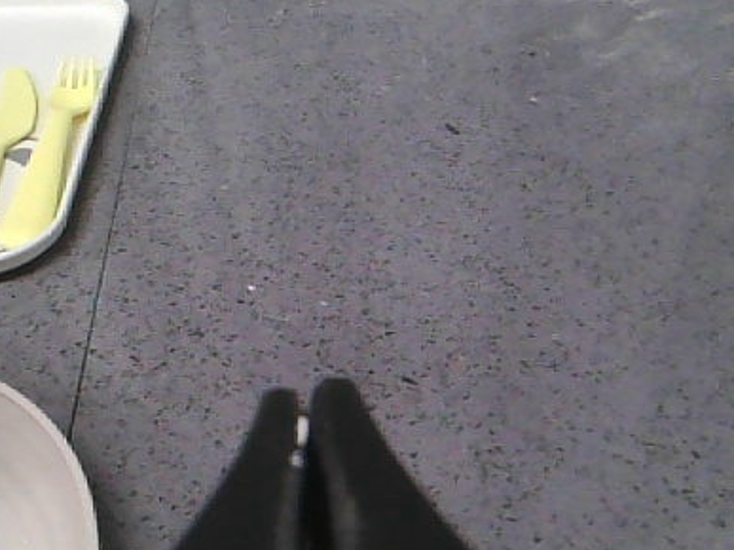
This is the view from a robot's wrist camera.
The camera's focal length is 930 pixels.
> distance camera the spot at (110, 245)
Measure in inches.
About 16.3 inches from the camera.
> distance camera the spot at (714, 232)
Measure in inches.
About 16.9 inches from the camera.
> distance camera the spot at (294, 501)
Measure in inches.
About 3.5 inches from the camera.
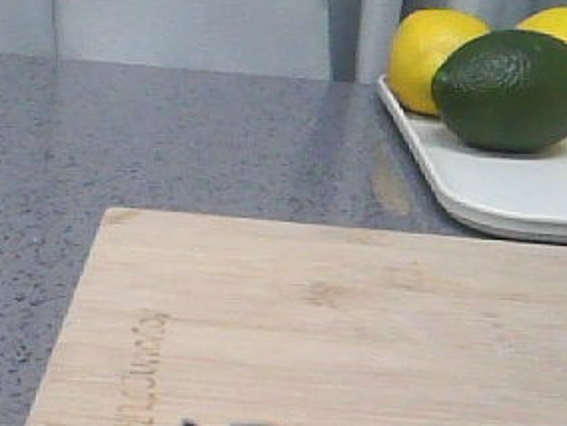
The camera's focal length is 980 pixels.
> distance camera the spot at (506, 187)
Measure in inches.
About 19.6 inches from the camera.
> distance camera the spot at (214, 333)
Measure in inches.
About 11.5 inches from the camera.
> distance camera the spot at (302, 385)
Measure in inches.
About 10.7 inches from the camera.
